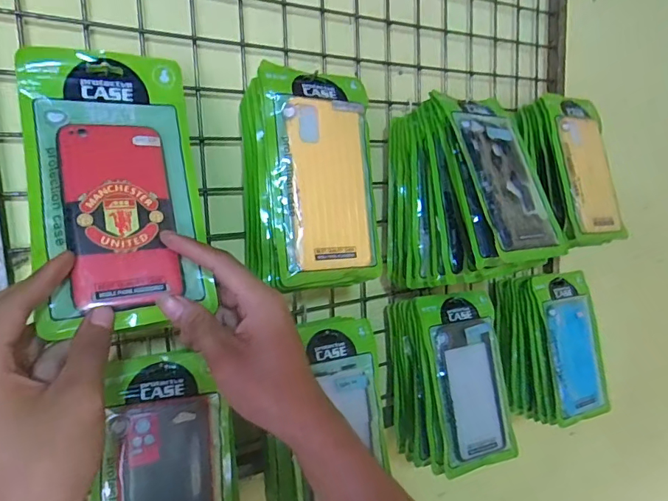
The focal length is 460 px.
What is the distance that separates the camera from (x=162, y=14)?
0.462m

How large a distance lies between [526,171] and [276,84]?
30.4 cm

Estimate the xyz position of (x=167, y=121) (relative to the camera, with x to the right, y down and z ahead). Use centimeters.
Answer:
(-13.4, -10.4, 37.0)

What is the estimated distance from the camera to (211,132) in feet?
1.624

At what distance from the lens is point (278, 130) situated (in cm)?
42.3

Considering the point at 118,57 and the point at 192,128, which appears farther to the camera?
the point at 192,128

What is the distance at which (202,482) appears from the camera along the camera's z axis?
0.400 m

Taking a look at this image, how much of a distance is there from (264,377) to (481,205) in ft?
0.965

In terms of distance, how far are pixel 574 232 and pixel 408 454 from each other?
1.222 feet

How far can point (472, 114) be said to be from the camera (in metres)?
0.525

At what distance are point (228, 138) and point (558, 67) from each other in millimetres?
610

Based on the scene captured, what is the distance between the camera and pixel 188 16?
1.561 ft

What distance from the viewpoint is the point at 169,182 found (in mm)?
355

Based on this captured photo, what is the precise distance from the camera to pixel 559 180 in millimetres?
637

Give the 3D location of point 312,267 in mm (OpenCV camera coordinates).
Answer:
(-20, 15, 420)

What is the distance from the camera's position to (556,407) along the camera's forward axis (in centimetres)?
66.3

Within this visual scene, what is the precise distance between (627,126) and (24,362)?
1.100m

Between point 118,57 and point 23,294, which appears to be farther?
point 118,57

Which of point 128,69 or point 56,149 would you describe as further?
point 128,69

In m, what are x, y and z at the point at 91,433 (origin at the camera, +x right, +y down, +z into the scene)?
(-0.133, 0.101, 0.252)

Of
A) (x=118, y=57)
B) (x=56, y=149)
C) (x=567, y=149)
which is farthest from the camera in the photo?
(x=567, y=149)

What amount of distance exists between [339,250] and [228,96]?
8.49 inches

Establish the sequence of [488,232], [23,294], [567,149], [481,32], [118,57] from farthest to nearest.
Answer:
[481,32] > [567,149] > [488,232] > [118,57] > [23,294]
